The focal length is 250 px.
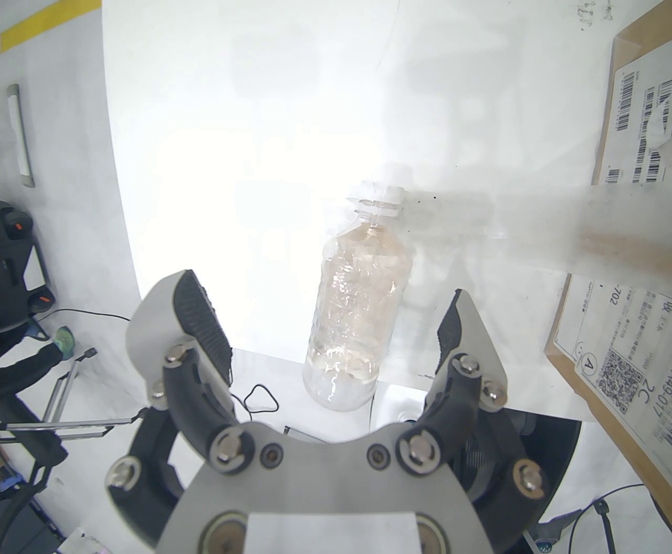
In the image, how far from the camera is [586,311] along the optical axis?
16.4cm

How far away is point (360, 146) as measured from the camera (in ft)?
0.635

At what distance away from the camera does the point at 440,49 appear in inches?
6.31

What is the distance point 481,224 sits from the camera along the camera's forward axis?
0.190 metres

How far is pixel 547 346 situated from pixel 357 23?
29.2 centimetres

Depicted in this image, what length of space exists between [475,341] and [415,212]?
0.411 feet

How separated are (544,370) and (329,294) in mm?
207

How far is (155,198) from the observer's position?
0.837 feet

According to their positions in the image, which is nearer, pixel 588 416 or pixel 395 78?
pixel 395 78

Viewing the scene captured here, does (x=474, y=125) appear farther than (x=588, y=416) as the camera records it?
No

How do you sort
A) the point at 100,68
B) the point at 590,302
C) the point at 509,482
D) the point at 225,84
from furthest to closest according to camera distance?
1. the point at 100,68
2. the point at 225,84
3. the point at 590,302
4. the point at 509,482

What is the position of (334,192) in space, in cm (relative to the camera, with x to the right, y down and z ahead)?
(0.7, -7.3, 21.0)

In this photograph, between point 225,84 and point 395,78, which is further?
point 225,84

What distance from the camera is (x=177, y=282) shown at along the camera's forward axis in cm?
11.1

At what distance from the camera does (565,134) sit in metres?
0.157

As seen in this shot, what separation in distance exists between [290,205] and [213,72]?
127 mm

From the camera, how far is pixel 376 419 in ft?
2.129

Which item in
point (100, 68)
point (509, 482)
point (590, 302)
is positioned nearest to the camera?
point (509, 482)

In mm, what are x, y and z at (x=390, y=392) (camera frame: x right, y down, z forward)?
(158, 276, 609)

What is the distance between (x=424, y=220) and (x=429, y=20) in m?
0.135

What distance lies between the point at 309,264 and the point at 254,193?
82mm

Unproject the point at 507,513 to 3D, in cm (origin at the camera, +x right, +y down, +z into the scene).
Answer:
(4.3, 5.5, 5.3)

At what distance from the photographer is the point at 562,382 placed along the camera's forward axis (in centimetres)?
21.2
